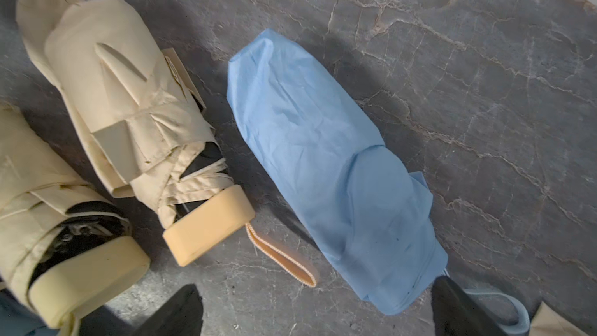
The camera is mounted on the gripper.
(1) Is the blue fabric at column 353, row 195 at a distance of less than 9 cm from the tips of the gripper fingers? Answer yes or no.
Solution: yes
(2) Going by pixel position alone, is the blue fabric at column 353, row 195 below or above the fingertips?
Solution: above
